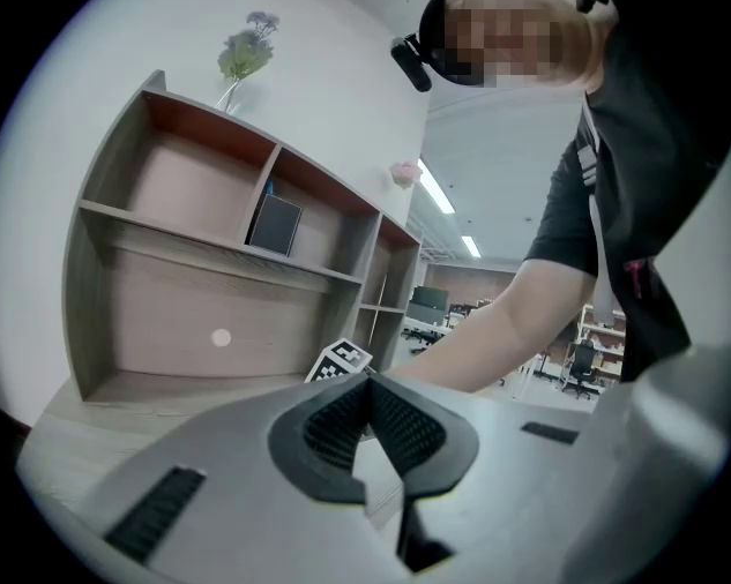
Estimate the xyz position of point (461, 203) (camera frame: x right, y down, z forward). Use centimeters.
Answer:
(137.7, -127.2, 217.2)

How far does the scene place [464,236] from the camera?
2887 mm

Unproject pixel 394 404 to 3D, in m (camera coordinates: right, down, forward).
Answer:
(0.015, 0.058, 0.081)

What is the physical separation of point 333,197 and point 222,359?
529 mm

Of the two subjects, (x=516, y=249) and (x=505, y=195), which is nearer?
(x=505, y=195)

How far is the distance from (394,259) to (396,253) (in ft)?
0.082

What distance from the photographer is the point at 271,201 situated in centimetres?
31.9

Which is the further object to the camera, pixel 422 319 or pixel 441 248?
pixel 441 248

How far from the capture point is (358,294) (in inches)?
17.42

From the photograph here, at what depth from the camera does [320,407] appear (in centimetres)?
6.7

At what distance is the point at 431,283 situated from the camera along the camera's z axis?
4588 mm

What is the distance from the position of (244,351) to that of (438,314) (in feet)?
8.094

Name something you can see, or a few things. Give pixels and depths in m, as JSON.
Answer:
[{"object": "dark book", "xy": [275, 227], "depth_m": 0.322}]

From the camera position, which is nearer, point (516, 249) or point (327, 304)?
point (327, 304)

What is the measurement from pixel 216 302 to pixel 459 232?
345.6 cm

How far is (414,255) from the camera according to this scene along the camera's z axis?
0.630 metres

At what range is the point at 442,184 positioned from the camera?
1940mm

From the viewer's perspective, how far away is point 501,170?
1385 mm
